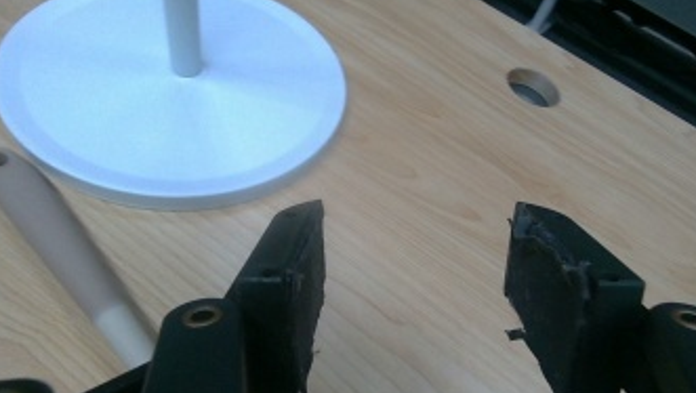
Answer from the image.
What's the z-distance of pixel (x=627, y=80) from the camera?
159.4 cm.
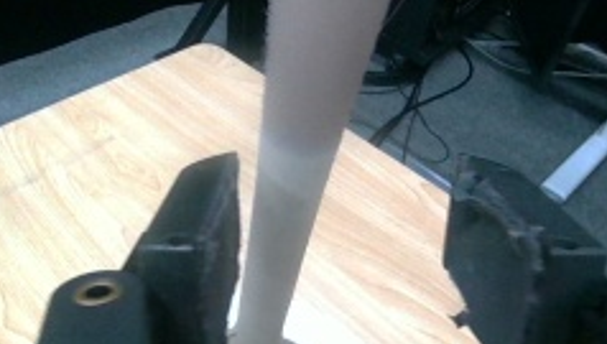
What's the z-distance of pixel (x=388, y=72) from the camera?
176.0 cm.
